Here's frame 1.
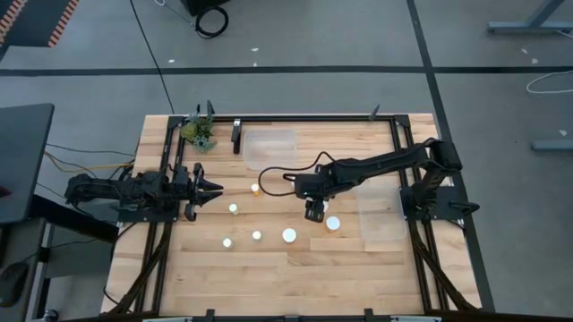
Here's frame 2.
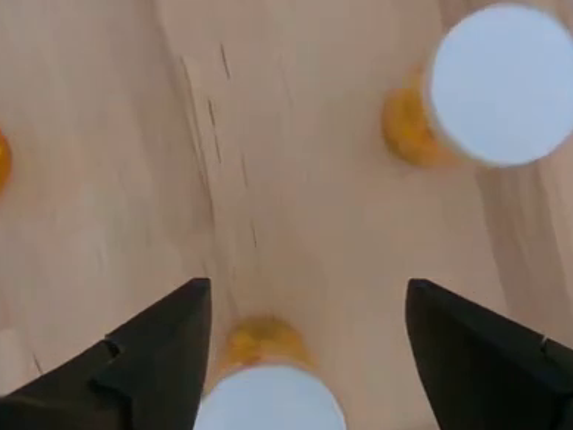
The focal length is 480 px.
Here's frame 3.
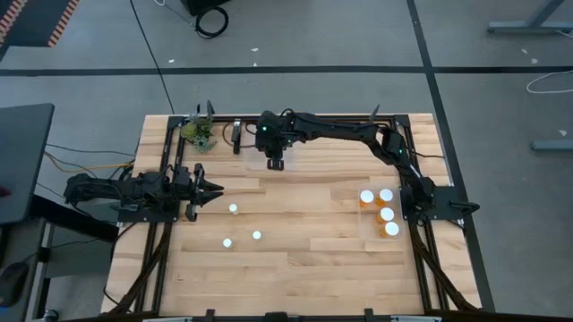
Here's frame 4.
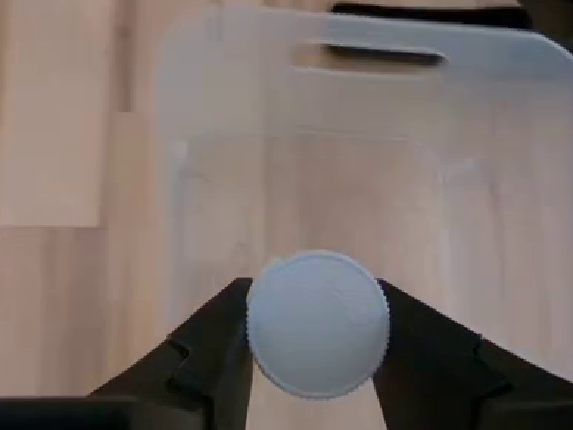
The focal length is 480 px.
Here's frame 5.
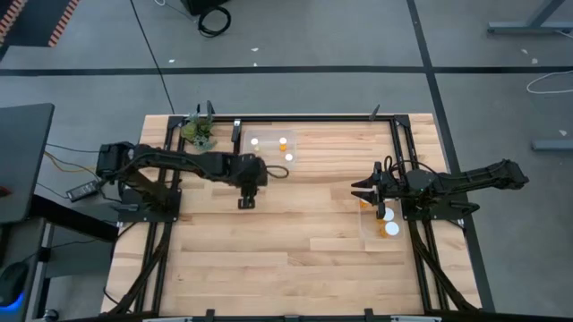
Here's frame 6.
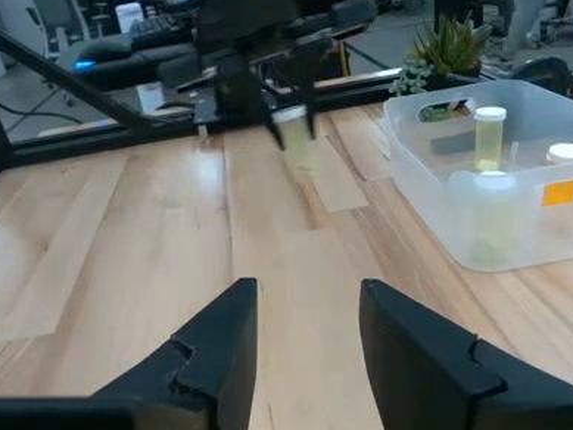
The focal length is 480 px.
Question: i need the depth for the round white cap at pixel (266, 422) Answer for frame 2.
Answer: ~135 mm

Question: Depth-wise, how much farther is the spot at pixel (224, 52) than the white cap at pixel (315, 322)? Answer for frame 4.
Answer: ~72 mm

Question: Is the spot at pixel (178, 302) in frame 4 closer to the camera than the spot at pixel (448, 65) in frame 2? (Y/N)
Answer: N

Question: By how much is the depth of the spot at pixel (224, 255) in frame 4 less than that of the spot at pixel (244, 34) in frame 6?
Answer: 147 mm

